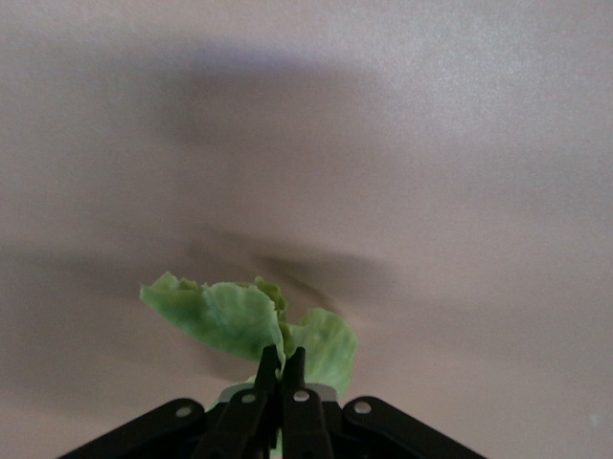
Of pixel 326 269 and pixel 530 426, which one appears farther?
pixel 530 426

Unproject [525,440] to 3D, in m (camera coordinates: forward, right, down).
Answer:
(0.243, 0.144, 0.139)

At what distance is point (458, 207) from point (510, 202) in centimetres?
2.5

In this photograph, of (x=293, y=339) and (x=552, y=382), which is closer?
(x=293, y=339)

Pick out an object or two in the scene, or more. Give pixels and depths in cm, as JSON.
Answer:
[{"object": "lettuce", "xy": [230, 316], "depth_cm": 15.2}]

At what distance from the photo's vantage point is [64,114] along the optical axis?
17.8 cm

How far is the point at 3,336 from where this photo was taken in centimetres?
23.4

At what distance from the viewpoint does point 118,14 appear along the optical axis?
0.526 feet

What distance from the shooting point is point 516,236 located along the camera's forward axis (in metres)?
0.189

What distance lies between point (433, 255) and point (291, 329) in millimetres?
87

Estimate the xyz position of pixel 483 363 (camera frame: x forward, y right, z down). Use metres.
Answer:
(0.221, 0.105, 0.080)

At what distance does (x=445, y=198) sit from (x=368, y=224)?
4.0cm

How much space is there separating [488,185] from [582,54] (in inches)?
2.54

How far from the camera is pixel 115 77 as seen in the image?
0.170 metres

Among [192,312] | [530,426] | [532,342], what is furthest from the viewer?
[530,426]

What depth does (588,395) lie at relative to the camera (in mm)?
226

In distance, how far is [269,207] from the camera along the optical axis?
0.625 feet

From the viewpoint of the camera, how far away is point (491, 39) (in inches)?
6.11
